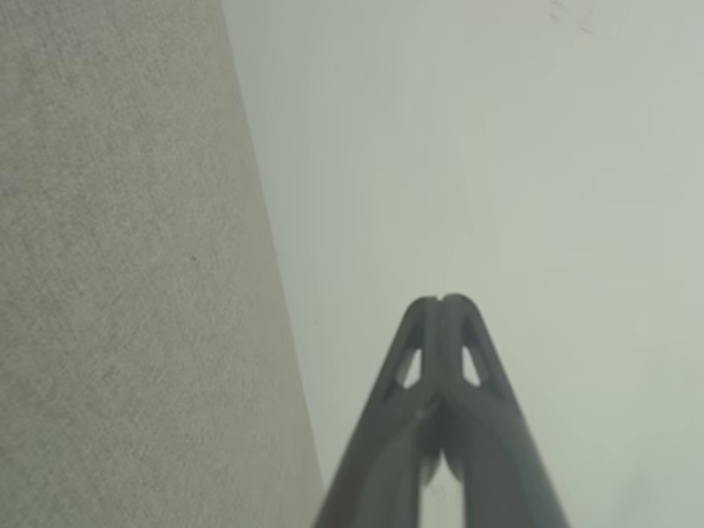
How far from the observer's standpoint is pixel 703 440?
0.75 metres

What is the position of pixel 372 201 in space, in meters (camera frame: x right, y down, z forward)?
(0.024, -0.072, 0.652)

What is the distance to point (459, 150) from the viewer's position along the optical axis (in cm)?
60.0

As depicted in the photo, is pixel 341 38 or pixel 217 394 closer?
pixel 217 394

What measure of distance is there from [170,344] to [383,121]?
1.253 ft

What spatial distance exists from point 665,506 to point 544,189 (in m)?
0.57

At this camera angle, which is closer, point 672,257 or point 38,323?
point 38,323

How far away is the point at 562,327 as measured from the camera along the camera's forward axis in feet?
2.31

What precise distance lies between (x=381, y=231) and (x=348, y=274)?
0.08 m

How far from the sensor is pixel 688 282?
0.62 meters

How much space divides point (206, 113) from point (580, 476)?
2.618 ft

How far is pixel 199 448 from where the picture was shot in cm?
31.5

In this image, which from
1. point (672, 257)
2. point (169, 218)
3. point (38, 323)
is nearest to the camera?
point (38, 323)

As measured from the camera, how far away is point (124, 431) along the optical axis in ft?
0.83

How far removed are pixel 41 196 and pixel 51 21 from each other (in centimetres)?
6.2

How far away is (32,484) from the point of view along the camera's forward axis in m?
0.20

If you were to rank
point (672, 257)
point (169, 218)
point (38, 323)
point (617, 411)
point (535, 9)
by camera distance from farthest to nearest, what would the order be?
point (617, 411)
point (672, 257)
point (535, 9)
point (169, 218)
point (38, 323)

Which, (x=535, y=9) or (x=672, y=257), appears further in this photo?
(x=672, y=257)

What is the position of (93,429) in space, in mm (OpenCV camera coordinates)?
(-97, 63, 234)

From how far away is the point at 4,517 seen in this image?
19.4cm

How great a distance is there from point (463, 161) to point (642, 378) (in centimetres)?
40.0

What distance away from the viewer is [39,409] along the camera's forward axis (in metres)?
0.21

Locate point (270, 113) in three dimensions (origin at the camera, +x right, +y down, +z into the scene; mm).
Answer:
(-82, -157, 615)
